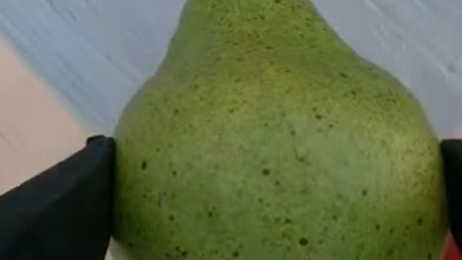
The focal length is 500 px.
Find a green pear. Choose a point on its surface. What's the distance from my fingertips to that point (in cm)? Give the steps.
Where the fingertips would meet: at (286, 158), depth ≈ 10.9 cm
Green pear: at (280, 185), depth ≈ 8.6 cm
Forward = object depth − fingertip depth = 8.6 − 10.9 = -2.3 cm
Right of the fingertips ≈ -0.3 cm
Down from the fingertips ≈ 0.1 cm
Total distance = √(forward² + right² + down²) = √((-2.3)² + (-0.3)² + 0.1²) = 2.3 cm
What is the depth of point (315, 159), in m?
0.087
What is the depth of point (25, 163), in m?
0.198
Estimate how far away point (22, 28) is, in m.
0.208
